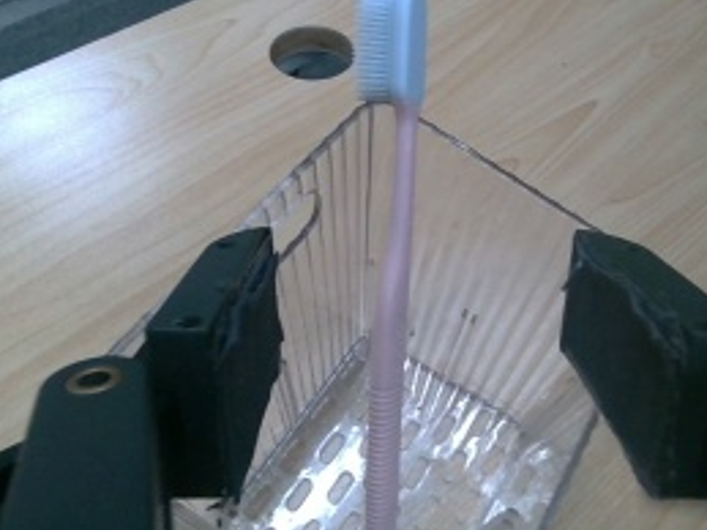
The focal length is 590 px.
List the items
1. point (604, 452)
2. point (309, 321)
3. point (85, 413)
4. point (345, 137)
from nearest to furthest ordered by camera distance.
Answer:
1. point (85, 413)
2. point (345, 137)
3. point (309, 321)
4. point (604, 452)

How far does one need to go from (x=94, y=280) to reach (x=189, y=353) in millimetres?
203

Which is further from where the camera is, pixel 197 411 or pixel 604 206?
pixel 604 206

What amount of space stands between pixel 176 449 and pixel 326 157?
85 mm

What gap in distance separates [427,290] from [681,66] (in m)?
0.264

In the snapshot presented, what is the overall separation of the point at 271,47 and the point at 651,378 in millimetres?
319

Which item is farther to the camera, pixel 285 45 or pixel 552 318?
pixel 285 45

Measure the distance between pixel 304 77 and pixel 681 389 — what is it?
30.8cm

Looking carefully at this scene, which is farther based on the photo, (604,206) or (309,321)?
(604,206)

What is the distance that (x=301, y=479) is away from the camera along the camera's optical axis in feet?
0.696

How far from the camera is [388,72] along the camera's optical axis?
143 millimetres

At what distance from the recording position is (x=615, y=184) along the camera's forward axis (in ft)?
0.976

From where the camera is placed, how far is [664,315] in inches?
3.16

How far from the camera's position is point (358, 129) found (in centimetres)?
15.4

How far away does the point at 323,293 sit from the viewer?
0.612ft

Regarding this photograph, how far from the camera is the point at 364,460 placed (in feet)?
0.709

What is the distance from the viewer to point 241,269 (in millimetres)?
92

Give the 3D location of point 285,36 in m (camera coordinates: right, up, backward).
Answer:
(-0.040, 0.136, -0.360)

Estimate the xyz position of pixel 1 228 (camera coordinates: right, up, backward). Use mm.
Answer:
(-157, 16, -273)

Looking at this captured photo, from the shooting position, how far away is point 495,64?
1.140ft

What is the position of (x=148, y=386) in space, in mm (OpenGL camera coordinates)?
(-26, -15, -75)

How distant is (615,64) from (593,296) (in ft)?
1.004

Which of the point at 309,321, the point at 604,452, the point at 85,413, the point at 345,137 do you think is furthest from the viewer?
the point at 604,452
